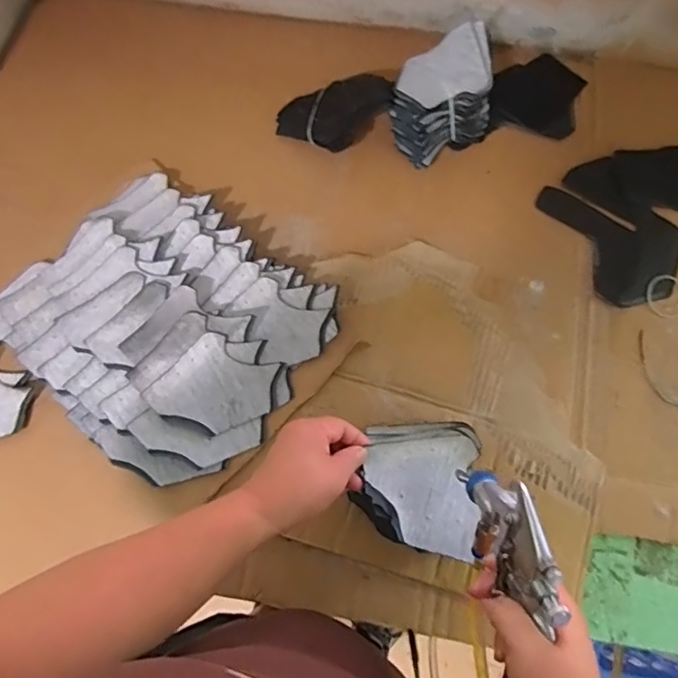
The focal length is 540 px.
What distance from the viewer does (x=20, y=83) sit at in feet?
2.446

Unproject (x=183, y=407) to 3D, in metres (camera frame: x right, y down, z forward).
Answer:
(-0.166, 0.073, 0.585)

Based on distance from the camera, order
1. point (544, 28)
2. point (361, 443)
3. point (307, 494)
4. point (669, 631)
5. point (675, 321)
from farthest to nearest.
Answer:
1. point (544, 28)
2. point (675, 321)
3. point (669, 631)
4. point (361, 443)
5. point (307, 494)

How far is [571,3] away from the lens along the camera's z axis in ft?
2.057

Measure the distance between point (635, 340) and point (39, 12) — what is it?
0.902 metres

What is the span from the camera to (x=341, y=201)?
714mm

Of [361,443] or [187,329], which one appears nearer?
[361,443]

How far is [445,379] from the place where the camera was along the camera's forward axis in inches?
24.10

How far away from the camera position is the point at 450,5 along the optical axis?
66.4 centimetres

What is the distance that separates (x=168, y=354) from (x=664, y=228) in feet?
1.964

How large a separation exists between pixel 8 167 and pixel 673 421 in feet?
2.846

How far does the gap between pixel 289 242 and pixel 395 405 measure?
239 mm

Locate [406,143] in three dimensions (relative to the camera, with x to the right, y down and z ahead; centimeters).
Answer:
(8.5, -24.5, 67.9)

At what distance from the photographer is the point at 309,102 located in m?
0.701

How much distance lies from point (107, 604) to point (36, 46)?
29.65 inches

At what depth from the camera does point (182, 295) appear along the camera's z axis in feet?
1.974

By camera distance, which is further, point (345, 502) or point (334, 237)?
point (334, 237)

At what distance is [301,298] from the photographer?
623 millimetres

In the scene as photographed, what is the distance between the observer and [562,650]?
0.336 metres

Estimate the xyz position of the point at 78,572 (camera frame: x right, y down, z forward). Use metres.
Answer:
(-0.169, 0.152, 0.358)

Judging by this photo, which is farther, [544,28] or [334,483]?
[544,28]

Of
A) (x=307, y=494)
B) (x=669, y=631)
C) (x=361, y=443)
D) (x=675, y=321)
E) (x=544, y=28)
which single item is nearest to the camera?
(x=307, y=494)

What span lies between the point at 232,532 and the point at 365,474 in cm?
13.7
